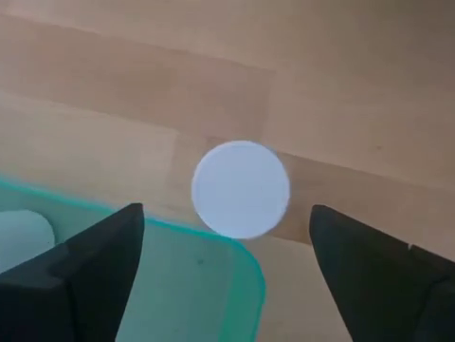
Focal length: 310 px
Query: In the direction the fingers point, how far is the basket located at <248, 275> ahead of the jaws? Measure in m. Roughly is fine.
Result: 0.05 meters.
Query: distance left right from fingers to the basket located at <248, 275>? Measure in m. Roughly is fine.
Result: Right by 0.02 meters.
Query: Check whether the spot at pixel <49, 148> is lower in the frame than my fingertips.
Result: No.
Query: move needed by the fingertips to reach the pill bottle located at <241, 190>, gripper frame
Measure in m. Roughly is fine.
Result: Right by 0.00 meters, up by 0.01 meters, forward by 0.01 meters.
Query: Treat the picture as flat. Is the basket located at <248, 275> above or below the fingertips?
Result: Below.
